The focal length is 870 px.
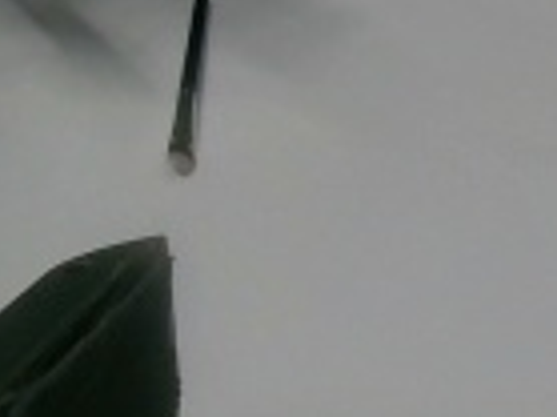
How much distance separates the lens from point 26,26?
1.472 feet

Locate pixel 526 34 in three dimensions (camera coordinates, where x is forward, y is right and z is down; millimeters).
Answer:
(397, 116, -82)

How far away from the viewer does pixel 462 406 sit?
225 millimetres

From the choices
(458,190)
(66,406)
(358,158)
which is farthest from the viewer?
(358,158)

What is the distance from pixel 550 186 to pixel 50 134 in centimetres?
19.6

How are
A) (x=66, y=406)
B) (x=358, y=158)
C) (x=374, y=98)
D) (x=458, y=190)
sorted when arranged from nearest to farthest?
(x=66, y=406) < (x=458, y=190) < (x=358, y=158) < (x=374, y=98)

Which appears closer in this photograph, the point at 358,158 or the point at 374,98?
the point at 358,158

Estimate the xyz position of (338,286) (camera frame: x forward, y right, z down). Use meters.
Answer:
(0.271, 0.019, 0.024)

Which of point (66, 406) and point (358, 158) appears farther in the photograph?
point (358, 158)

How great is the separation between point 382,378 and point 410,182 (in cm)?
9.5

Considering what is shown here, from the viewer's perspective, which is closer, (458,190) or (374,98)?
(458,190)

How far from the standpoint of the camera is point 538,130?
0.331 metres

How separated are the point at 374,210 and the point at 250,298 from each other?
0.057 meters

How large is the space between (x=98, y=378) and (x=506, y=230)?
225 mm

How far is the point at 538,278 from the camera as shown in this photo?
26.2 centimetres

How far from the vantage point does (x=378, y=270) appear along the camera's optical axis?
274mm

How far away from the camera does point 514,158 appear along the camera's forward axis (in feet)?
1.040

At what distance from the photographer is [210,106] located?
0.370 meters

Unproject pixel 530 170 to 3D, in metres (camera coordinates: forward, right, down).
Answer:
(0.310, 0.092, -0.014)

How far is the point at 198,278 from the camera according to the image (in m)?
0.282

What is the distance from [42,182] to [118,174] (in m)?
0.027

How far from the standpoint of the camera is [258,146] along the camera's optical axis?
0.342 metres

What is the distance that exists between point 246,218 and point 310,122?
2.58 inches
